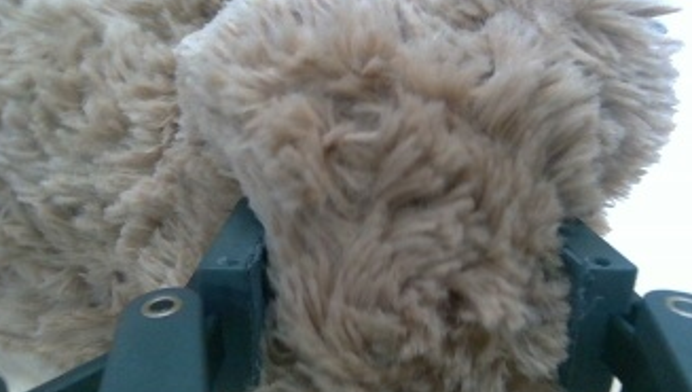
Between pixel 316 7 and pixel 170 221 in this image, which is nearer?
pixel 316 7

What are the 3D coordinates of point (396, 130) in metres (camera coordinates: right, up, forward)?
(0.008, 0.011, 0.075)

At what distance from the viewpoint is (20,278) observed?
137 millimetres

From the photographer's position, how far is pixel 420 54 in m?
0.078

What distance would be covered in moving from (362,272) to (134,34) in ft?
0.307

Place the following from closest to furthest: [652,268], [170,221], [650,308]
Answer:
[650,308] < [170,221] < [652,268]

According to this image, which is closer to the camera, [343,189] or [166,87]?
[343,189]

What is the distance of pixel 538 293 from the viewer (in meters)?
0.074

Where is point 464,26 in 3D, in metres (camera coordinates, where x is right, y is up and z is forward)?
(0.021, 0.030, 0.081)

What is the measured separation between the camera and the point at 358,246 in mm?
75

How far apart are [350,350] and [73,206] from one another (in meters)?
0.088

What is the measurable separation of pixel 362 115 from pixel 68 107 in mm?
88

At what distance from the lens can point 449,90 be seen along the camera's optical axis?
0.076 m

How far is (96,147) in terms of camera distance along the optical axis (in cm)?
11.7

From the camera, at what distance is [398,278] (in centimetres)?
7.4

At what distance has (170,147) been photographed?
4.20 inches

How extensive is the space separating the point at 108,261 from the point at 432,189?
0.291 ft

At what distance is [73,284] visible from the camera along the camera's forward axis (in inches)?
5.13

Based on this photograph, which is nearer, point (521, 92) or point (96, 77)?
point (521, 92)

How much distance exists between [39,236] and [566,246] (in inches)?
5.30

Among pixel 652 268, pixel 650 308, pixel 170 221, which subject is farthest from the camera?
pixel 652 268

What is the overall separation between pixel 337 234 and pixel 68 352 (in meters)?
0.104

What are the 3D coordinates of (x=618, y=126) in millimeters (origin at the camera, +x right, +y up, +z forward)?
(48, 12, 80)
